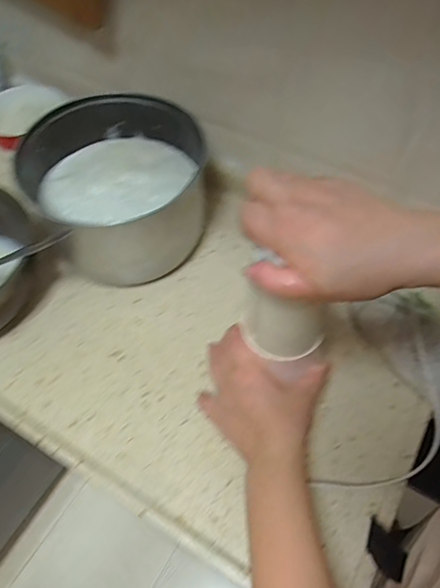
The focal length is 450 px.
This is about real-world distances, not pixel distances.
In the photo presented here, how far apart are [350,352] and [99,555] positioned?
3.527 feet

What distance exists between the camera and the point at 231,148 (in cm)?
65.3

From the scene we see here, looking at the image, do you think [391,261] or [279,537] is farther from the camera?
[279,537]

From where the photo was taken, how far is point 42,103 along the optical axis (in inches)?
28.31

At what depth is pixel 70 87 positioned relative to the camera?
2.385 ft

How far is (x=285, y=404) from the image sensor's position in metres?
0.39

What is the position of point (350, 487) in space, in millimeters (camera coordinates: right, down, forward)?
(131, 193, 447)

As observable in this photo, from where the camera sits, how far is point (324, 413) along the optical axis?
0.51 metres

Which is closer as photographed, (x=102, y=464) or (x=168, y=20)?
(x=102, y=464)

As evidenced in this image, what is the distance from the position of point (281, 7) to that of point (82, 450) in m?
0.52

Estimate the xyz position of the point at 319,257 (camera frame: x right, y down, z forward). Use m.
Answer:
(0.063, -0.023, 0.285)

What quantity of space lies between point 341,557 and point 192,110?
58.5 cm

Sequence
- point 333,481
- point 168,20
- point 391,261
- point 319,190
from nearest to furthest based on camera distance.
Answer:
point 391,261 < point 319,190 < point 333,481 < point 168,20

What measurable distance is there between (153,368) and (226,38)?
0.42 metres

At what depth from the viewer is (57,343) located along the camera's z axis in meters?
0.56

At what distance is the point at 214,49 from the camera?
574mm

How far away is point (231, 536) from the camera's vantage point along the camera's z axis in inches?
16.94

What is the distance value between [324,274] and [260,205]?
0.230 ft

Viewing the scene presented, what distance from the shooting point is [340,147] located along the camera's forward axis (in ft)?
1.78

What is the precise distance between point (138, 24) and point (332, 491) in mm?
622

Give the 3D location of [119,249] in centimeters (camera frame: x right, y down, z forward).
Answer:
(-11.5, -5.1, 51.2)

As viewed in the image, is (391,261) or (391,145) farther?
(391,145)

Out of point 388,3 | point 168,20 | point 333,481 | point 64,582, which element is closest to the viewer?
point 388,3
